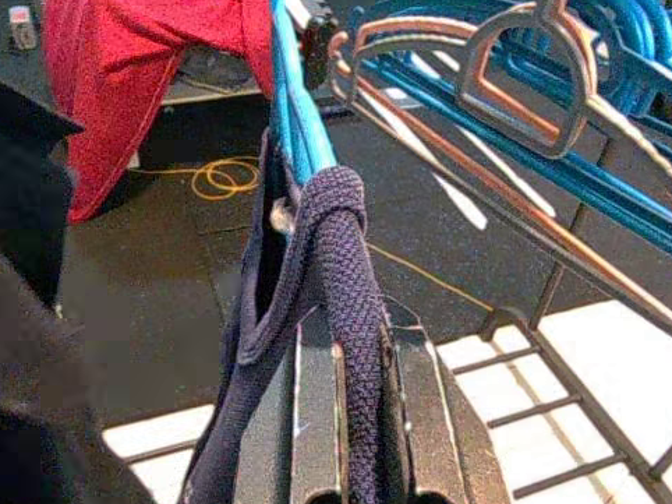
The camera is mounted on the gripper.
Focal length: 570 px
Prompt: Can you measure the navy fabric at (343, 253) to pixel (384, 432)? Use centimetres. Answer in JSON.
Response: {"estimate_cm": 3.1}

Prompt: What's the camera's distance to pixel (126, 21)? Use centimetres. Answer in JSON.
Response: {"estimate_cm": 107.2}

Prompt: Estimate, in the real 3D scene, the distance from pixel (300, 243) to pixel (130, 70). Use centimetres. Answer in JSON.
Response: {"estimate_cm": 109.8}

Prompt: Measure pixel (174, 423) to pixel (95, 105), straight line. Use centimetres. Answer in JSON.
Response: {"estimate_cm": 62.6}

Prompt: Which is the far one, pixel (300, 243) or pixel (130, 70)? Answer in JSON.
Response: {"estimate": "pixel (130, 70)"}

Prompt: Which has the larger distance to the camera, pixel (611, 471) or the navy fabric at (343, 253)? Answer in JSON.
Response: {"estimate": "pixel (611, 471)"}

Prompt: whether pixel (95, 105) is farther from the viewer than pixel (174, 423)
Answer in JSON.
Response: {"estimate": true}

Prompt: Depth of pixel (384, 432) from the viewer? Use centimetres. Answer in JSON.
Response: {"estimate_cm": 7.8}

